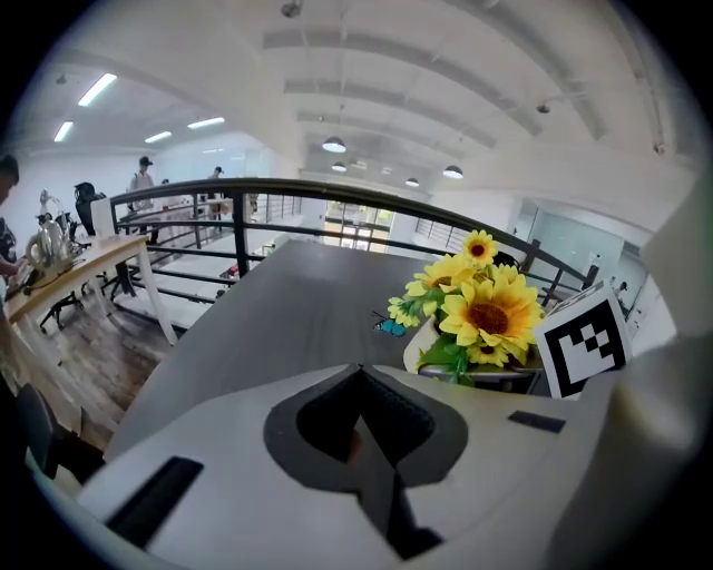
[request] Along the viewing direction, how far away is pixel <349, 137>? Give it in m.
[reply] 4.67 meters
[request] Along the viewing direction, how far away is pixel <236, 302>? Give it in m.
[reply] 0.28 meters
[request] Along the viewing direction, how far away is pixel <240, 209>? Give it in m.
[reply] 0.71 meters
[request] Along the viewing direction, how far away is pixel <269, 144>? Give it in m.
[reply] 3.21 meters
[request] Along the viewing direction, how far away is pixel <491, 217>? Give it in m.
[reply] 3.93 meters
